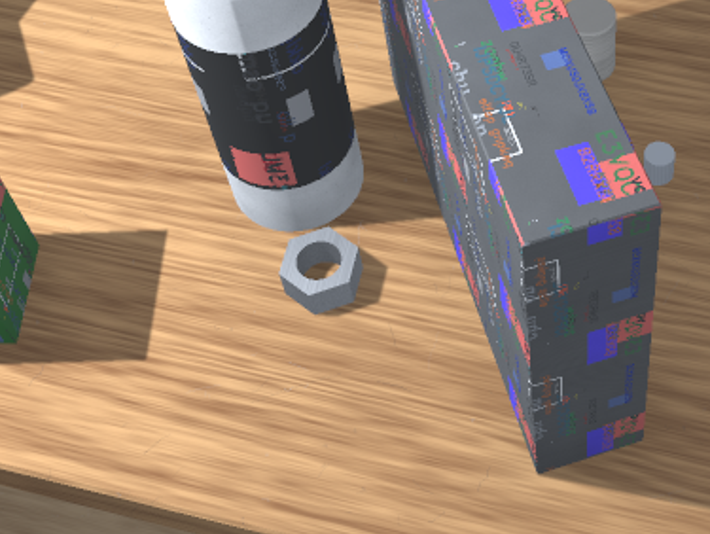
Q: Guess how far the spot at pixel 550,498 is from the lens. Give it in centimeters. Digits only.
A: 67.1
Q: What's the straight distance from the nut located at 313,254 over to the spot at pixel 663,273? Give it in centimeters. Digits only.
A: 19.1
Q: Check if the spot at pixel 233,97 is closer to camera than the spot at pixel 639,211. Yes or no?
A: no
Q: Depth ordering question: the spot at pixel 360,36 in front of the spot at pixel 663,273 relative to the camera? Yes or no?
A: no
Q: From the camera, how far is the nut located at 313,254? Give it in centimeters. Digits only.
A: 75.7
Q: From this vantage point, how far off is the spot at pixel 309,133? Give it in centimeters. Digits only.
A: 71.3
